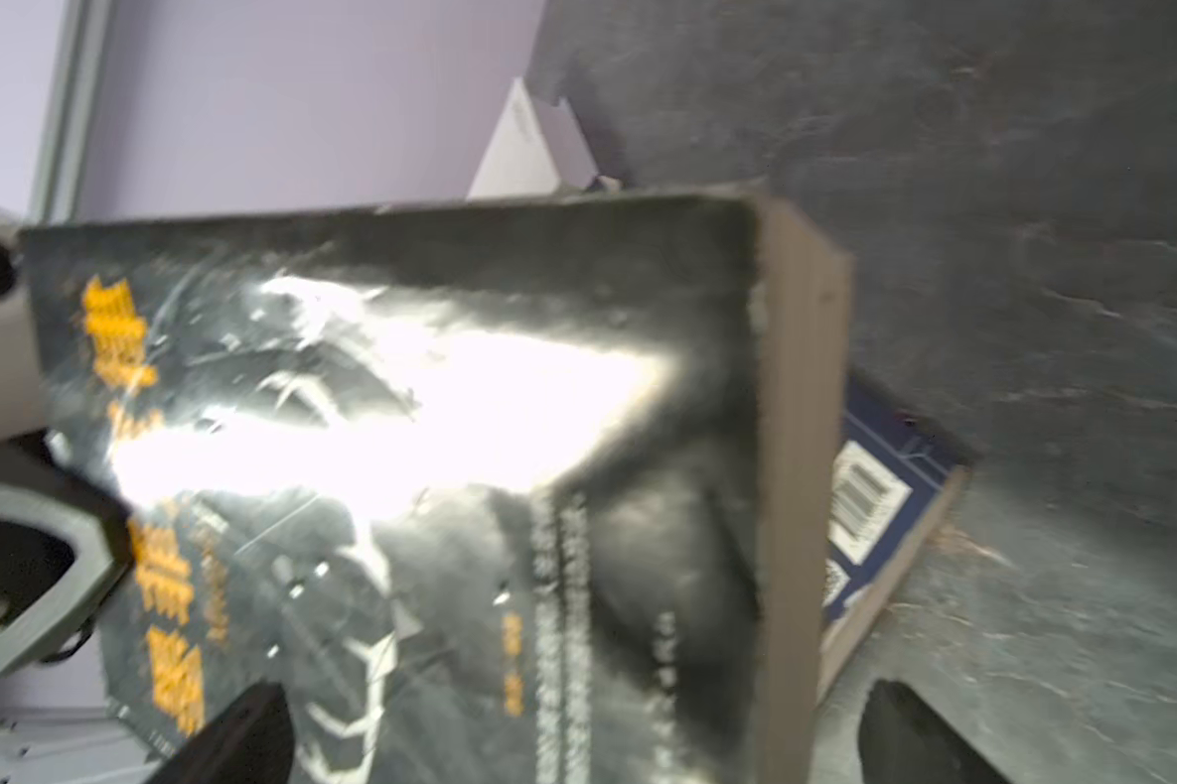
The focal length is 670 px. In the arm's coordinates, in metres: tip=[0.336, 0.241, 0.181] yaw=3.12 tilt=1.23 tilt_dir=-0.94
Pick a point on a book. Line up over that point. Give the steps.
Book: pixel (460, 442)
Spot straight below the gripper: (570, 720)
Gap right in the picture ≈ -0.001 m
Gap up in the picture ≈ 0.036 m
Picture right, in the arm's axes = (cos(yaw), sin(yaw)) = (cos(3.12), sin(3.12)) = (-1.000, 0.022)
Picture up, in the arm's axes = (-sin(yaw), cos(yaw)) = (-0.022, -1.000)
Move = gap right · picture right + gap up · picture up = -0.001 · (-1.000, 0.022) + 0.036 · (-0.022, -1.000) = (0.000, -0.036) m
New position = tip + move = (0.336, 0.241) + (0.000, -0.036) = (0.336, 0.205) m
Distance to move = √(0.000² + (-0.036)²) = 0.036 m
Lined up already (within 0.02 m)? 0.036 ≥ 0.02, so no
